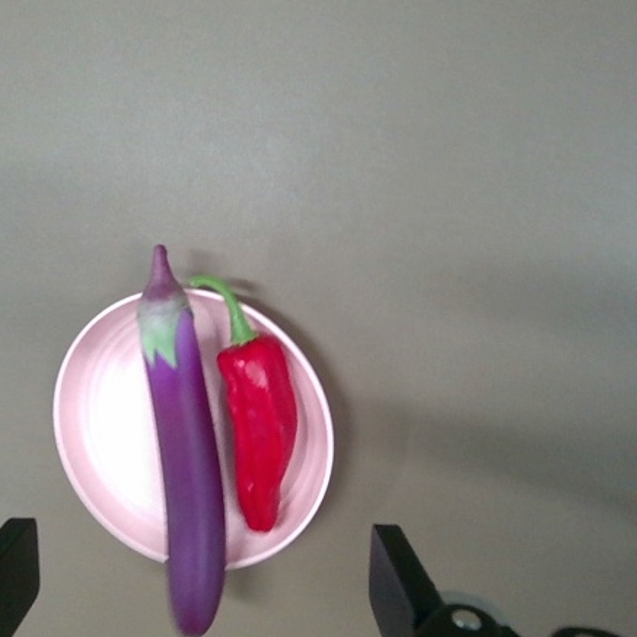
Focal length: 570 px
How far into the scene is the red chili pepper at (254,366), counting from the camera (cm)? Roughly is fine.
I'd say 33 centimetres.
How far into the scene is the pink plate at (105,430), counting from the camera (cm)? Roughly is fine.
I'd say 41 centimetres.
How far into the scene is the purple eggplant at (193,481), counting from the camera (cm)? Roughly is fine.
I'd say 34 centimetres.
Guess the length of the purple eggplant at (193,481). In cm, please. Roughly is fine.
It measures roughly 25 centimetres.
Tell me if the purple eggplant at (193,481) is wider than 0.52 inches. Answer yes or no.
Yes.
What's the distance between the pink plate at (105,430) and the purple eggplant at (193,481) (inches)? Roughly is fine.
Best guess: 4 inches.
